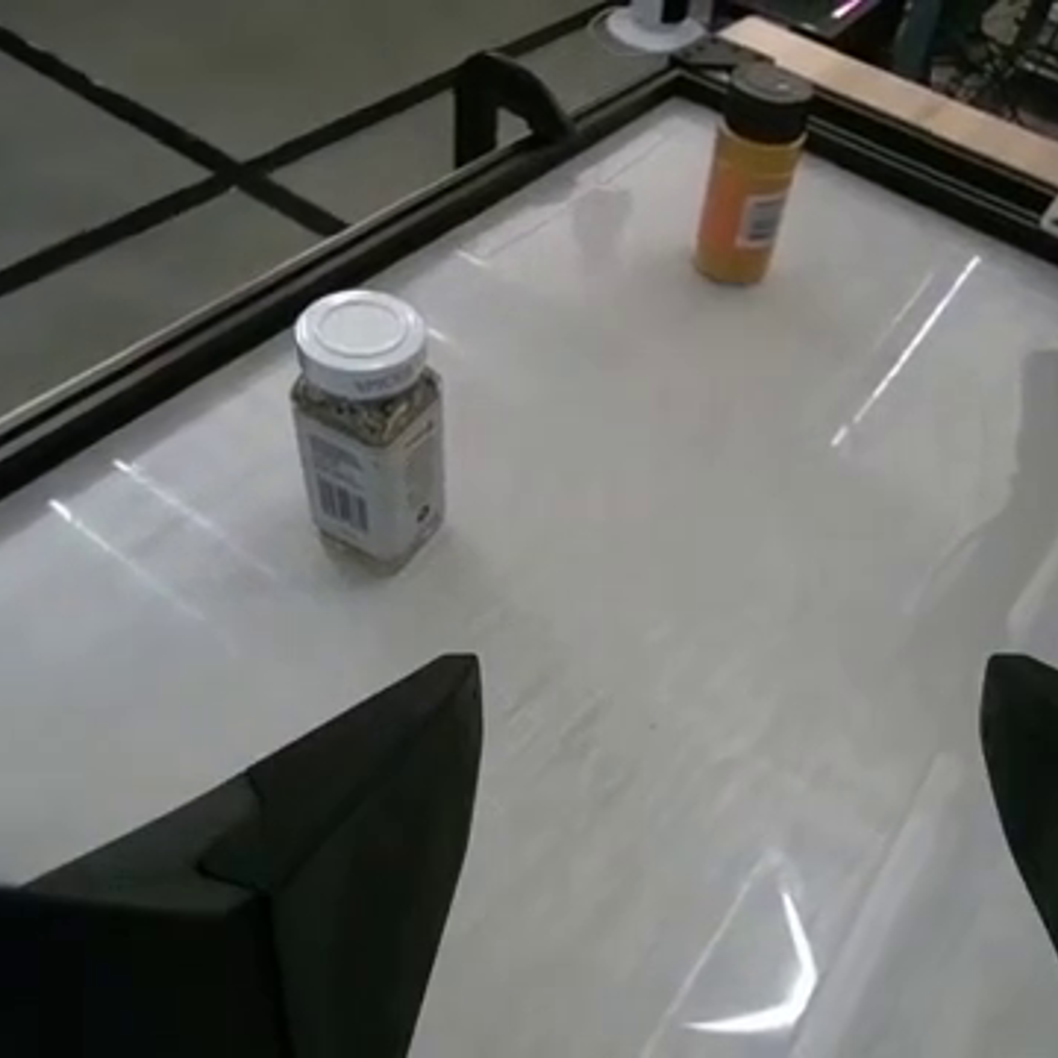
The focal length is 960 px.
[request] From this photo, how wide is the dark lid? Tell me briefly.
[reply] The true width of the dark lid is 4 centimeters.
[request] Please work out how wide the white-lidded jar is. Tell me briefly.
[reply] The white-lidded jar measures 5 centimeters across.
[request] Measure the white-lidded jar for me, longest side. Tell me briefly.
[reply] Tip to tip, the white-lidded jar measures about 11 centimeters.
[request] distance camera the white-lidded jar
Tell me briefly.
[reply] The white-lidded jar sits 33 centimeters from the camera.
